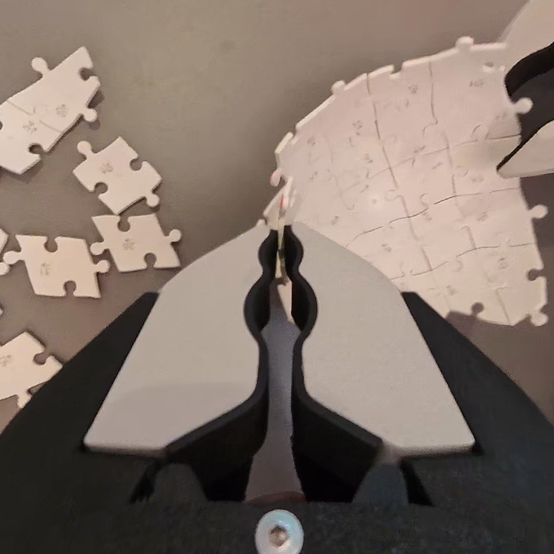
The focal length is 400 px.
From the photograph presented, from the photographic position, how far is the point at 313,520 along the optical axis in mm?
52

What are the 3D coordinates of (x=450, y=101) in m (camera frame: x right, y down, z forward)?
(0.069, -0.070, 0.154)

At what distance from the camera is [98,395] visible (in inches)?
2.86

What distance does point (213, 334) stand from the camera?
0.09 metres

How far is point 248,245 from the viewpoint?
11.2 cm

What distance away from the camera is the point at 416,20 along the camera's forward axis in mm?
210

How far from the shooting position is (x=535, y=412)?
0.07 metres

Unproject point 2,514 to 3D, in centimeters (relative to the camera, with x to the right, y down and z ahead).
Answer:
(-3.7, 3.2, 5.7)

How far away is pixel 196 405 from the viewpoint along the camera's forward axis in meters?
0.07

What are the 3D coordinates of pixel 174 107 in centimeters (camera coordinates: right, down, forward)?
(-4.9, -8.2, 18.9)

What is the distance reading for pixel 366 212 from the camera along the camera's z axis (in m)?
0.18

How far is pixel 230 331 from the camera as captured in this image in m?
0.09
